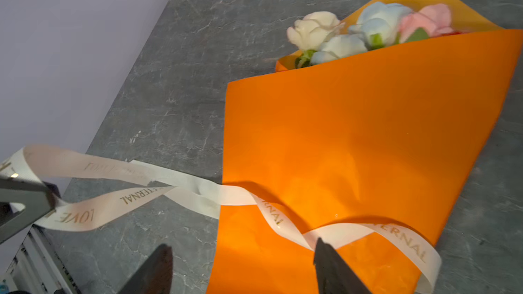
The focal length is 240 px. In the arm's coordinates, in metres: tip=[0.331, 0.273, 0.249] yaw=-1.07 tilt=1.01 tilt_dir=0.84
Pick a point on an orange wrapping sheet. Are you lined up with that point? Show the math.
Orange wrapping sheet: at (355, 139)
Going straight down, the gripper lands at: (333, 250)
Offset right in the picture ≈ 0.049 m
Offset up in the picture ≈ 0.106 m
Picture right, in the arm's axes = (cos(yaw), sin(yaw)) = (cos(-1.07), sin(-1.07)) = (0.480, -0.877)
Picture up, in the arm's axes = (-sin(yaw), cos(yaw)) = (0.877, 0.480)
Move = offset right × picture right + offset up × picture up = 0.049 × (0.480, -0.877) + 0.106 × (0.877, 0.480) = (0.116, 0.008) m
Goal = tip + move = (0.331, 0.273) + (0.116, 0.008) = (0.447, 0.281) m
Length of the move = √(0.116² + 0.008²) = 0.116 m
Lined up (within 0.02 m)? 0.116 ≥ 0.02, so no
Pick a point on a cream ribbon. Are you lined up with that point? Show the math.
Cream ribbon: at (39, 161)
Going straight down, the gripper lands at: (333, 250)
Offset right in the picture ≈ -0.160 m
Offset up in the picture ≈ 0.057 m
Picture right, in the arm's axes = (cos(yaw), sin(yaw)) = (cos(-1.07), sin(-1.07)) = (0.480, -0.877)
Picture up, in the arm's axes = (-sin(yaw), cos(yaw)) = (0.877, 0.480)
Move = offset right × picture right + offset up × picture up = -0.160 × (0.480, -0.877) + 0.057 × (0.877, 0.480) = (-0.027, 0.168) m
Goal = tip + move = (0.331, 0.273) + (-0.027, 0.168) = (0.304, 0.441) m
Length of the move = √((-0.027)² + 0.168²) = 0.170 m
Lined up (within 0.02 m)? 0.170 ≥ 0.02, so no
